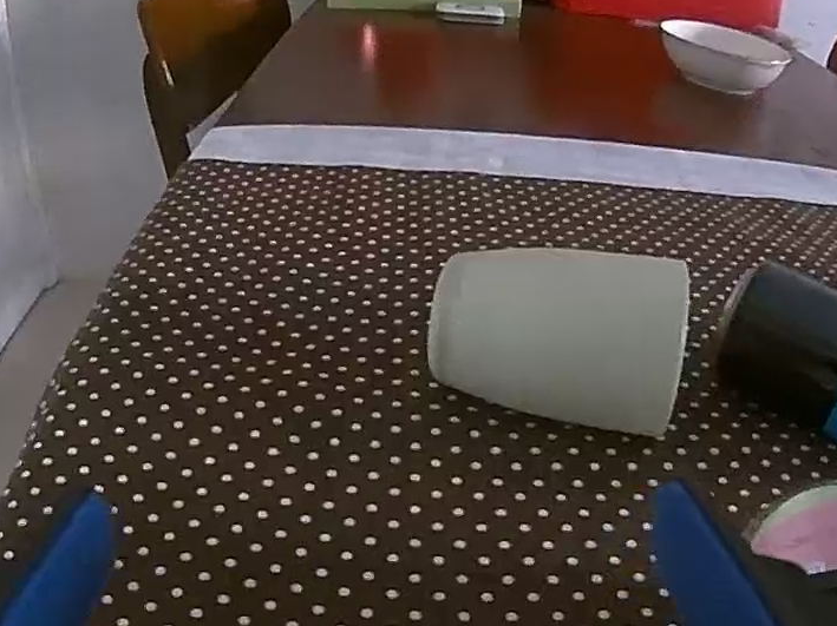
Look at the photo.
Looking at this photo, what's the depth of the white cup seen at column 574, row 336?
The depth is 29 cm.
distance from camera to the white bowl seen at column 725, row 59?
Looks like 77 cm.
How big is the white cup seen at column 574, row 336 along its longest side?
11 cm.
What's the distance between the white cup seen at column 574, row 336 and the white bowl seen at column 725, row 59?
Roughly 65 cm.
Looking at the picture, what's the actual width of the white cup seen at column 574, row 336?
Maybe 7 cm.
